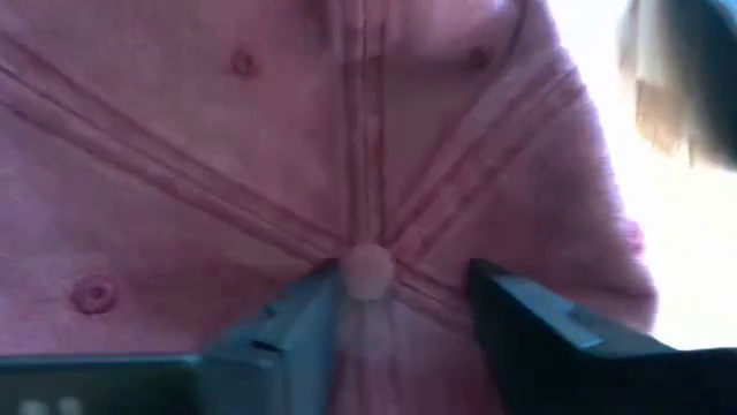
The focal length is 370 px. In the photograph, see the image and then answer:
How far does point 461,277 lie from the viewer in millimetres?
103

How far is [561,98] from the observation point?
10.1 cm

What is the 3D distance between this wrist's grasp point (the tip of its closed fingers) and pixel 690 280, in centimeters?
16.3

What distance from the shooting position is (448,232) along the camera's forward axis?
0.103 m

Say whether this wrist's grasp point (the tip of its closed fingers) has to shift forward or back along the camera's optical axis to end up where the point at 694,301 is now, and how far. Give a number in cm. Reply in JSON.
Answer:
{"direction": "forward", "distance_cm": 7.5}

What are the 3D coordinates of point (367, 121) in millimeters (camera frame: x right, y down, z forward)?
(-2, -24, 105)

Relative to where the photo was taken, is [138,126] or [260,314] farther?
[138,126]

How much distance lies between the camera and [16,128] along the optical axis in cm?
9.3

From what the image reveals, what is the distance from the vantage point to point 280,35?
4.19 inches

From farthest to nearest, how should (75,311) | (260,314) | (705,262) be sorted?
(705,262) > (75,311) > (260,314)

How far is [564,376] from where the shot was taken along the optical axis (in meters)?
0.062

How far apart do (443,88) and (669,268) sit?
0.154 meters

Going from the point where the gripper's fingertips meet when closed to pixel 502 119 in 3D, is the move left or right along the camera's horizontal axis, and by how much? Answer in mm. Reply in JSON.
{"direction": "right", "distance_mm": 25}

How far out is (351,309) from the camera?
100mm

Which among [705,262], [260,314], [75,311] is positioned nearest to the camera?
[260,314]

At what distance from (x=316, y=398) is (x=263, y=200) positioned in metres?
0.051

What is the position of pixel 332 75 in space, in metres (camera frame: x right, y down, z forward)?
(-0.012, -0.037, 0.106)

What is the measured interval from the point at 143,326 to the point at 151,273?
0.014m

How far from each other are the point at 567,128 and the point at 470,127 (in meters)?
0.026

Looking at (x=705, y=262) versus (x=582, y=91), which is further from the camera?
(x=705, y=262)

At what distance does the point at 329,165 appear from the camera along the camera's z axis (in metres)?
0.105

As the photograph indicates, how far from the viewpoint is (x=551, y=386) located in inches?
2.60

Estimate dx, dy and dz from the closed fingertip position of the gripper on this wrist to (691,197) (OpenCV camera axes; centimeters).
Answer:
(14.9, -2.4, 7.8)

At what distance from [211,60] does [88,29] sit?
3.2cm

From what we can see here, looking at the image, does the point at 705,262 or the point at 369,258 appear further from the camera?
the point at 705,262

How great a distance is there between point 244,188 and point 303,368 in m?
0.053

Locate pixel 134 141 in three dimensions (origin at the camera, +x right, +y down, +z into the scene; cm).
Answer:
(-6.3, -1.7, 9.8)
